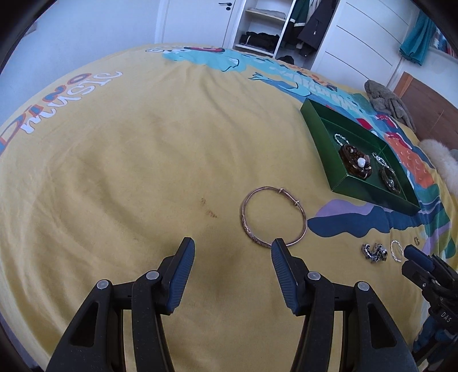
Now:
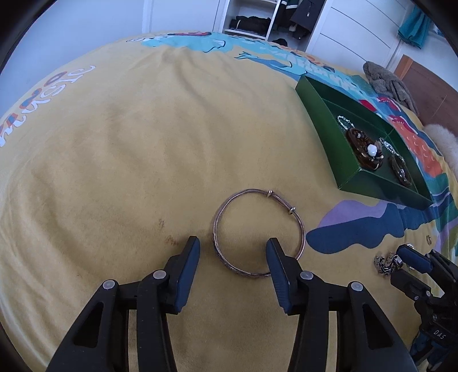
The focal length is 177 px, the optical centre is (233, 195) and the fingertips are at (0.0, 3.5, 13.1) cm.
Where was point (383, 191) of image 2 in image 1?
[371, 196]
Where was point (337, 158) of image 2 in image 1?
[331, 167]
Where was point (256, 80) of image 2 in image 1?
[268, 101]
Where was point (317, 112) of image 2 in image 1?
[317, 130]
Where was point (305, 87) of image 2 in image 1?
[308, 109]
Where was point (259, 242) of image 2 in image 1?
[274, 223]
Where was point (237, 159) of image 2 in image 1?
[256, 165]
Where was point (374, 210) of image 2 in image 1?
[361, 209]
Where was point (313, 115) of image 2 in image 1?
[314, 133]
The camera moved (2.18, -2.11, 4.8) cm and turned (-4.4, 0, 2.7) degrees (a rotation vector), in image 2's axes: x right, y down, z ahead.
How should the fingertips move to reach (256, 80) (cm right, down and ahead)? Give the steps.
Same point in image 1: (268, 101)
Lens distortion: too large to triangulate
Depth ≈ 24.5 cm
Right of the camera ≈ 3.9 cm
Down from the camera ≈ -18.9 cm
From the fingertips = (right, down, depth) − fingertips = (3.9, -18.9, 24.5) − (0.0, 3.5, 13.1) = (3.9, -22.4, 11.4) cm
Between the fingers? no
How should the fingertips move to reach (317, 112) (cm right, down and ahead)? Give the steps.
Same point in image 1: (317, 130)
Lens distortion: too large to triangulate
Depth ≈ 19.7 cm
Right of the camera ≈ 11.3 cm
Down from the camera ≈ -11.1 cm
From the fingertips = (right, down, depth) − fingertips = (11.3, -11.1, 19.7) − (0.0, 3.5, 13.1) = (11.3, -14.6, 6.6) cm
Between the fingers? no
